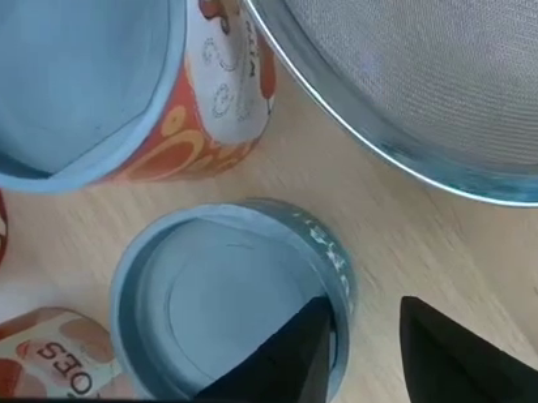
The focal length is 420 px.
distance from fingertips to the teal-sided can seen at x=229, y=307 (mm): 37
